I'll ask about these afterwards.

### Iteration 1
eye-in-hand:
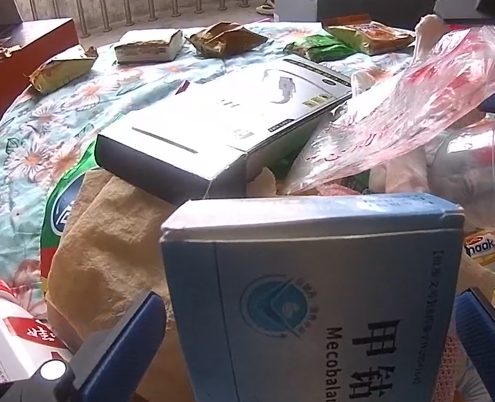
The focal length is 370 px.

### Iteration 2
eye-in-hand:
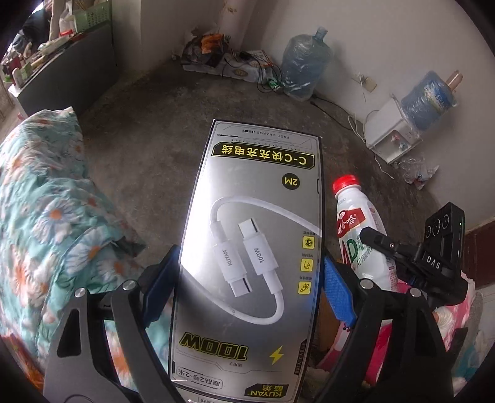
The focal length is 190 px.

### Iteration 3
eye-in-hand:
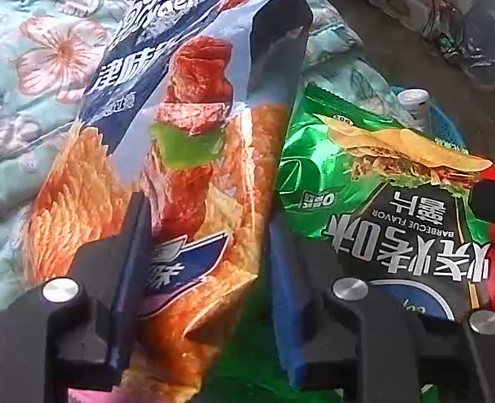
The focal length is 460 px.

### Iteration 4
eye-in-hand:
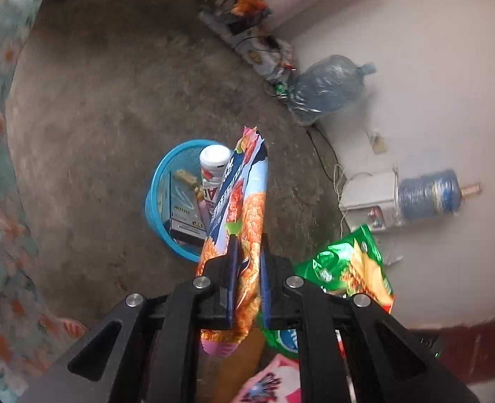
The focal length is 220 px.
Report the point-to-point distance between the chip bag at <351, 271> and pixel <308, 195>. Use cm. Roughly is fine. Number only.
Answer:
80
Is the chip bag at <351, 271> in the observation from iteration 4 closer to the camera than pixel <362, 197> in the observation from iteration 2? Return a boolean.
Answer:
False
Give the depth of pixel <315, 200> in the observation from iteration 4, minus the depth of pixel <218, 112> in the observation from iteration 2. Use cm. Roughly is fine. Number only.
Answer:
24
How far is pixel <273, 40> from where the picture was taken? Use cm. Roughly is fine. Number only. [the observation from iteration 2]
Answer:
93
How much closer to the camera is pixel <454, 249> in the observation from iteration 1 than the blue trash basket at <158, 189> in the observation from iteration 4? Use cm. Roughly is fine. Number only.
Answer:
29
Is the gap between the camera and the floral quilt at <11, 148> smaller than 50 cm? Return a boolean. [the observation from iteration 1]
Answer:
True
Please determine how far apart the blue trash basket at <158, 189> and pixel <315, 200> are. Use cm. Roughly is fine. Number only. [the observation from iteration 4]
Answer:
87
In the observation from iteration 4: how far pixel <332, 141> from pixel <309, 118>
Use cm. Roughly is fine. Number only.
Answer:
32
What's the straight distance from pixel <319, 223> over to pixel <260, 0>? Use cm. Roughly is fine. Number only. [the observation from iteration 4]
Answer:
111
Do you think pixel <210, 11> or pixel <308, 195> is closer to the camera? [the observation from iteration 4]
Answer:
pixel <210, 11>
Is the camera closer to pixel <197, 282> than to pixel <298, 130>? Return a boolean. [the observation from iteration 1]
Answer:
True
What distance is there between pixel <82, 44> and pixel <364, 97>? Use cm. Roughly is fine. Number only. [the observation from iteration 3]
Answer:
21
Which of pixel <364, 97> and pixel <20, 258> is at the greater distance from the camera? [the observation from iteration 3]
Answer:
pixel <364, 97>
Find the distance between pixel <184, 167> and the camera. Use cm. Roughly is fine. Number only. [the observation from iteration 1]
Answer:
15
